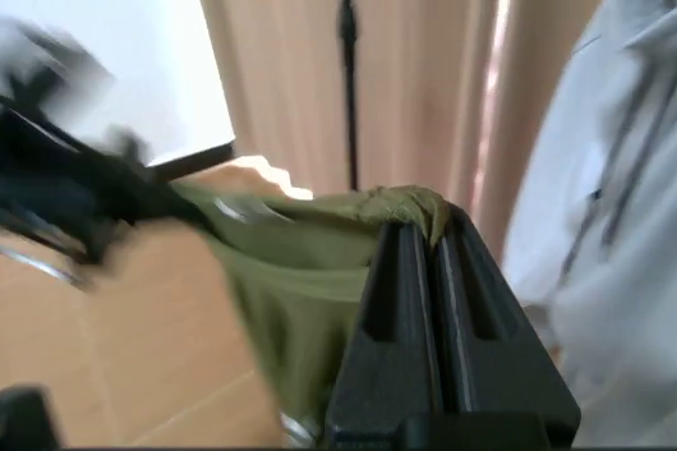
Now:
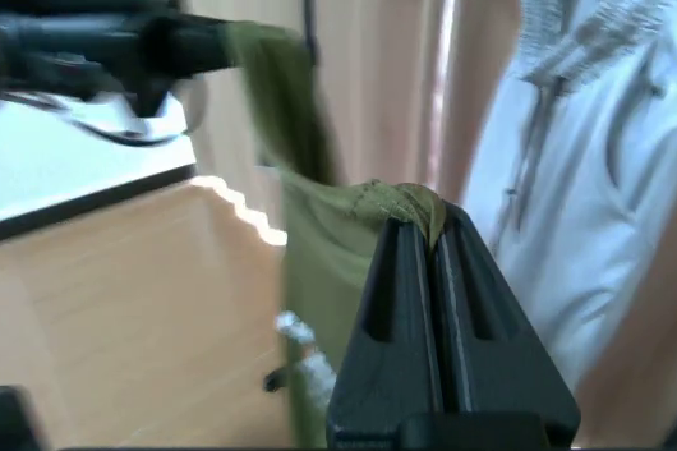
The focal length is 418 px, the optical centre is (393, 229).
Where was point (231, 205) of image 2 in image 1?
[275, 184]
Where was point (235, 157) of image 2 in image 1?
[278, 139]
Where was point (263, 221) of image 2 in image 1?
hidden
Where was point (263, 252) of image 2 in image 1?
hidden
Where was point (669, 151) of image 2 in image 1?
out of view
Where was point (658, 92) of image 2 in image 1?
out of view
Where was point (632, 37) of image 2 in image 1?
out of view
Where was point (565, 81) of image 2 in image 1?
out of view
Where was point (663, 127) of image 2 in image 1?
out of view
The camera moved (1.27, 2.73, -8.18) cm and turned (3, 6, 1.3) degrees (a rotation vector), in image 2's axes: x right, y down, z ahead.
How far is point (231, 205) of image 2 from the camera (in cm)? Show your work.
In image 1: (275, 184)
Lens distortion: small
Corrected for the turn = (275, 184) rotated by (-3, -6, -1.3) degrees = (226, 208)
Disparity in x = 226 - 231 = -5 px, too small to triangulate
Depth ≈ 165.5 cm
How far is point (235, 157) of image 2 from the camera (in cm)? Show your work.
In image 1: (278, 139)
Lens distortion: small
Corrected for the turn = (278, 139) rotated by (-3, -6, -1.3) degrees = (229, 162)
Disparity in x = 229 - 235 = -6 px, too small to triangulate
Depth ≈ 127.1 cm
